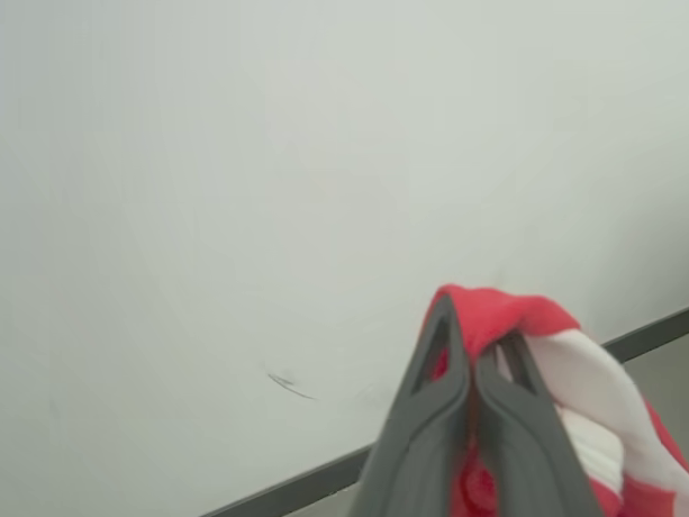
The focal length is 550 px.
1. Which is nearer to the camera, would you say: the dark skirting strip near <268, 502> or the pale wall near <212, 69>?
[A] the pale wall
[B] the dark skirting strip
[A]
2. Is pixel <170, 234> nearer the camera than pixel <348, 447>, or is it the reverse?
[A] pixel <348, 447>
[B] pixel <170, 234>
[B]
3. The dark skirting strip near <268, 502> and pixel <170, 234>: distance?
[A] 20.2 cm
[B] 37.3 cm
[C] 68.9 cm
[B]
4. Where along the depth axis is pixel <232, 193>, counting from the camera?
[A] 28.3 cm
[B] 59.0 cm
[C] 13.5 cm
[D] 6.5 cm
[B]
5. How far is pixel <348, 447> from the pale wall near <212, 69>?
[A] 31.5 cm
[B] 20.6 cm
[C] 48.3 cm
[C]
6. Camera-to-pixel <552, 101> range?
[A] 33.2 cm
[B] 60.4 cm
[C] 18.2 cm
[B]
